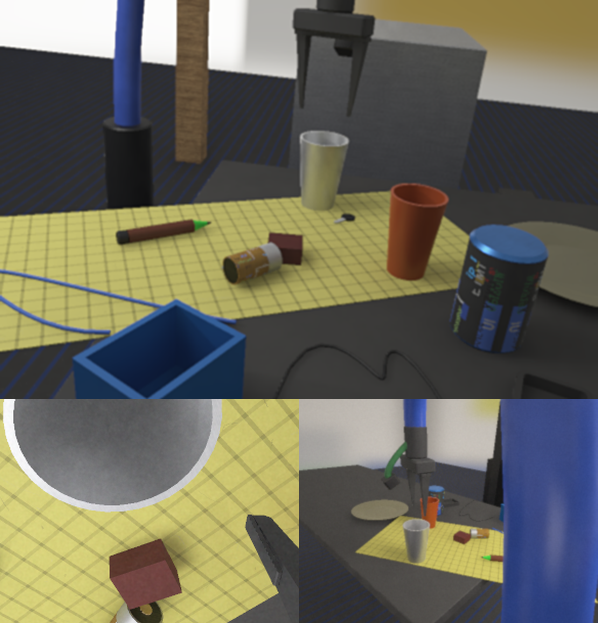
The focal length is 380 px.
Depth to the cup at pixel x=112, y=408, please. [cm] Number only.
18.9
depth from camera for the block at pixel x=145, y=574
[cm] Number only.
28.4
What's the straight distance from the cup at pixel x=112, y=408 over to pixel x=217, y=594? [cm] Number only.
21.0
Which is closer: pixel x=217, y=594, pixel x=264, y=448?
pixel x=264, y=448
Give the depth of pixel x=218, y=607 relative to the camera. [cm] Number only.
35.4
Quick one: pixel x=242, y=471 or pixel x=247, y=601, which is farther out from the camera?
pixel x=247, y=601
